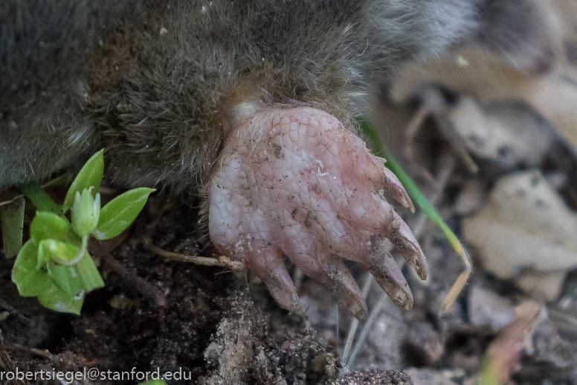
Estimate the true distance between the twig located at x=195, y=258 and the green sprout located at x=425, y=209.
[A] 104 mm
[B] 40 mm
[C] 65 mm
[D] 25 mm
D
